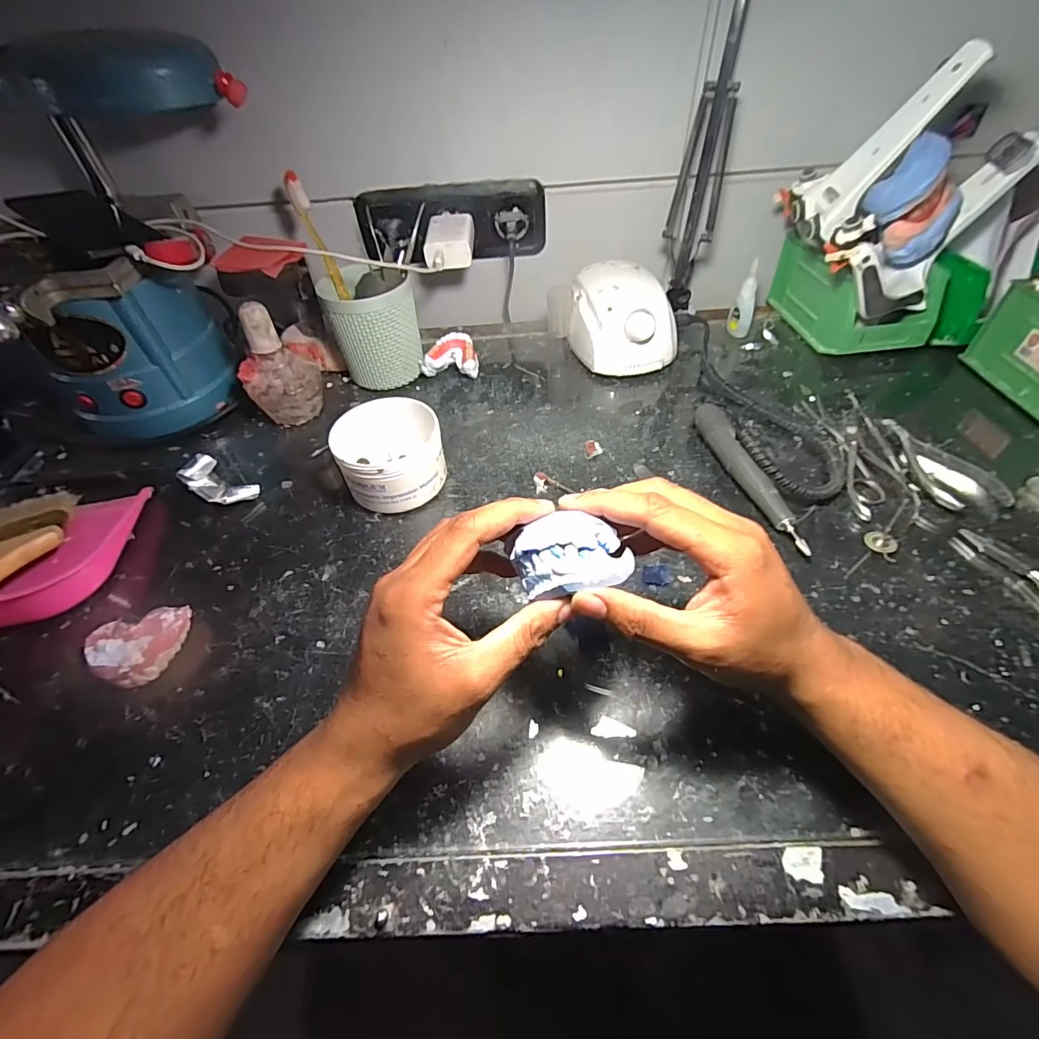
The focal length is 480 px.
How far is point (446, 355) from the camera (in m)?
0.551
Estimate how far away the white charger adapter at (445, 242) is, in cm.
55.9
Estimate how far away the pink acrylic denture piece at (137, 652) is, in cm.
34.3
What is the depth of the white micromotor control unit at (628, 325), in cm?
56.2
